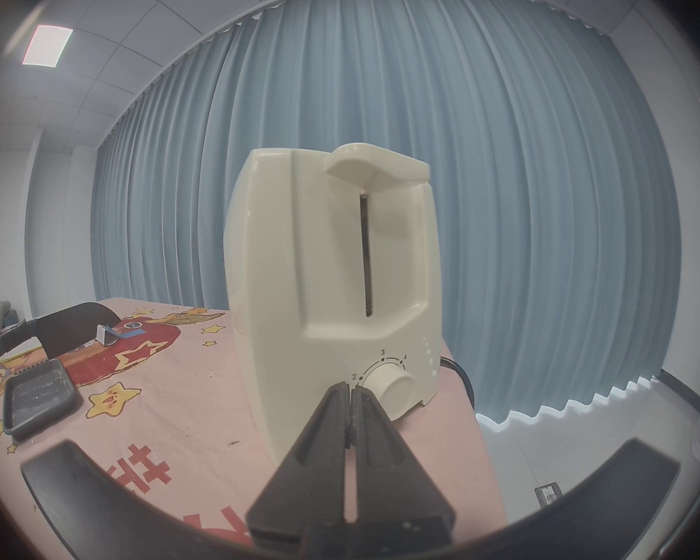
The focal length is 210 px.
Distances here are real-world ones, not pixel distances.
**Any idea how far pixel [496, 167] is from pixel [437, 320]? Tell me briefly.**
The distance from pixel [496, 167] to pixel [437, 320] is 862 mm.

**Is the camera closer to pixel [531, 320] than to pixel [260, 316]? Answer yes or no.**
No

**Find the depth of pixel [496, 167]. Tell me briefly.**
The camera is separated from pixel [496, 167] by 635 mm.

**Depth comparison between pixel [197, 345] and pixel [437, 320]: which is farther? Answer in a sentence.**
Between pixel [197, 345] and pixel [437, 320], the object deeper in the scene is pixel [197, 345].

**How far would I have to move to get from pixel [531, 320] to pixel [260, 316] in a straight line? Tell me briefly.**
Going straight from pixel [531, 320] to pixel [260, 316] covers 1003 mm.

